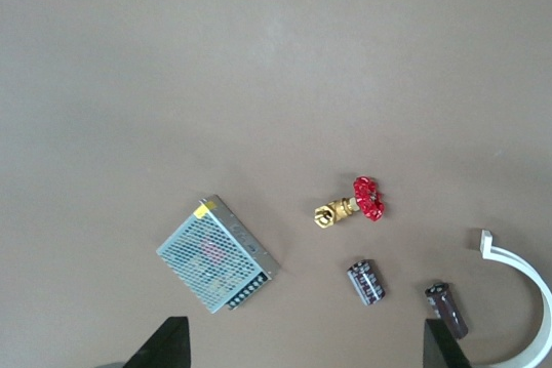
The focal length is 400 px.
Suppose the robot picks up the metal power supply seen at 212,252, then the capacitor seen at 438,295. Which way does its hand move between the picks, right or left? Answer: Right
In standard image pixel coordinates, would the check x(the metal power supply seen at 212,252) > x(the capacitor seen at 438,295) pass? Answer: No
